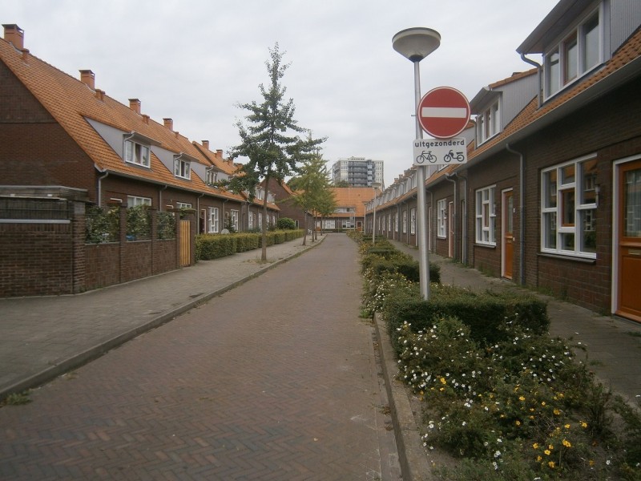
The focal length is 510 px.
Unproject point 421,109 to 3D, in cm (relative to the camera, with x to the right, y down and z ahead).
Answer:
(117, -151, 583)

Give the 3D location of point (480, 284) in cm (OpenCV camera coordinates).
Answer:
(383, 107, 1211)

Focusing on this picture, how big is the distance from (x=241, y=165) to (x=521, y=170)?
465 inches

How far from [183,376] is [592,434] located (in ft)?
13.2

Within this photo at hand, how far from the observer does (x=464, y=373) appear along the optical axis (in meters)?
4.39

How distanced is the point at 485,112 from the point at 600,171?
8384 millimetres

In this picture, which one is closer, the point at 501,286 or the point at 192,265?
the point at 501,286

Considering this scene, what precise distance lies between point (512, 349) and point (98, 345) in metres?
5.08

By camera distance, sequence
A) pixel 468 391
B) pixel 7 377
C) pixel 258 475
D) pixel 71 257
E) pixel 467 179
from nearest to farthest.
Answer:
pixel 258 475 → pixel 468 391 → pixel 7 377 → pixel 71 257 → pixel 467 179

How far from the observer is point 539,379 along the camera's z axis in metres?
4.25

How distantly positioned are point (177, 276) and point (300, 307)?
20.6ft

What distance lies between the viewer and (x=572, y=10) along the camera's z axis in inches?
375

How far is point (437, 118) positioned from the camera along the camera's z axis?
581 cm

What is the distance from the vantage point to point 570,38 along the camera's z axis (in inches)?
399

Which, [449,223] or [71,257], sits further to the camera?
[449,223]

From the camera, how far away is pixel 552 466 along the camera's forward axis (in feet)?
9.48

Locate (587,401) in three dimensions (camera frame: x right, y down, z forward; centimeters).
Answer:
(190, 114, 359)

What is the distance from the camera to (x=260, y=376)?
559 cm

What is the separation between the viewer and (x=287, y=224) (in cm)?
5884

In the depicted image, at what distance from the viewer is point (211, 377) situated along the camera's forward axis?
5.58 m

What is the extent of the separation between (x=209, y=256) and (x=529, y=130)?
15137mm

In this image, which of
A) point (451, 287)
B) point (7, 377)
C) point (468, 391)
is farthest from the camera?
point (451, 287)
